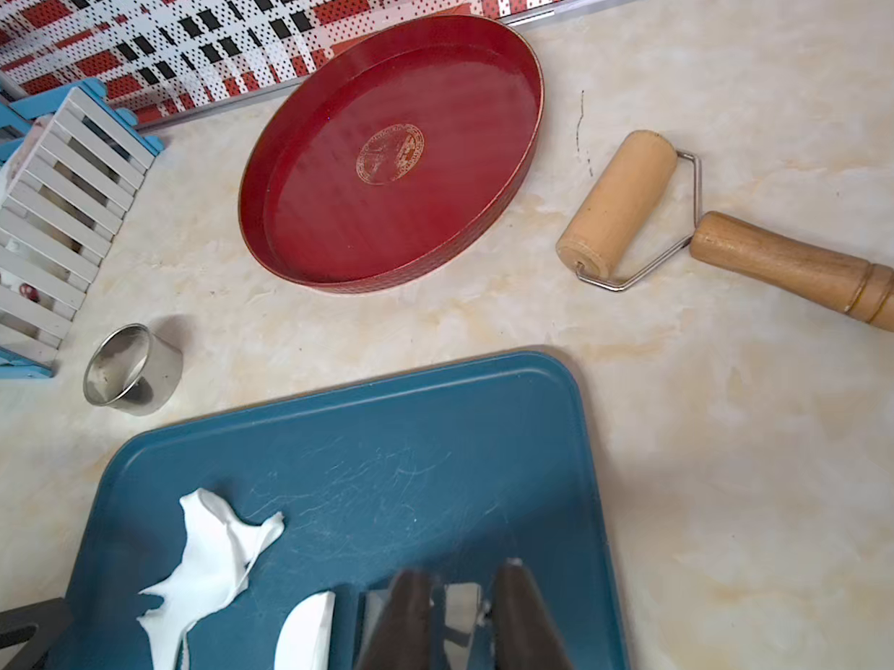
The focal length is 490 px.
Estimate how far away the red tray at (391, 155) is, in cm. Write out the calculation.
Actual size ≈ 29.9 cm
Edges: (255, 258), (533, 56)
Apparent size = √((533 - 255)² + (258 - 56)²) = 344 px
Distance = focal length × actual size / apparent size = 490 × 29.9 / 344 = 42.6 cm
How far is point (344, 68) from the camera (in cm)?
52.8
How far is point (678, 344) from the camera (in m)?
0.295
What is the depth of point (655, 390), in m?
0.288
